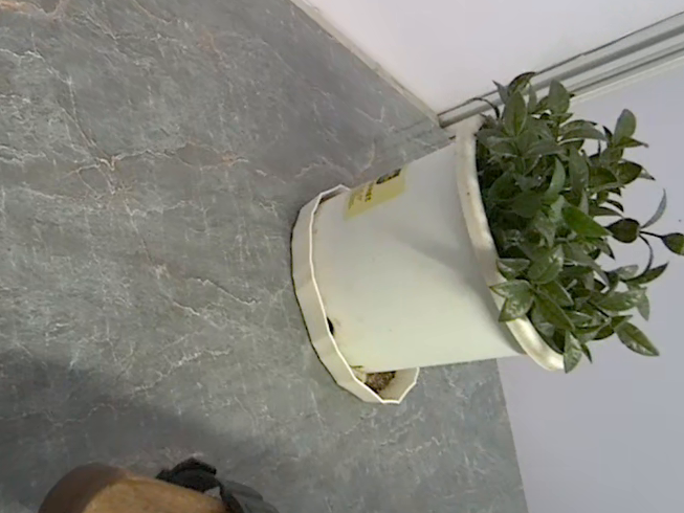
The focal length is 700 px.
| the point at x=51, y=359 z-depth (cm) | 33.3 |
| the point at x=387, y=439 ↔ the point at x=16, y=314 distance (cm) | 36.4 |
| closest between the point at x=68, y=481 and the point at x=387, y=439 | point at x=68, y=481 |
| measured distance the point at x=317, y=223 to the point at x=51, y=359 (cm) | 27.4 |
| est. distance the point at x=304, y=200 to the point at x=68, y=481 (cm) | 38.8 |
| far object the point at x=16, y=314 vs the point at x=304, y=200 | point at x=304, y=200 |
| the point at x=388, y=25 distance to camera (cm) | 82.5 |
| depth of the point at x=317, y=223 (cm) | 56.9 |
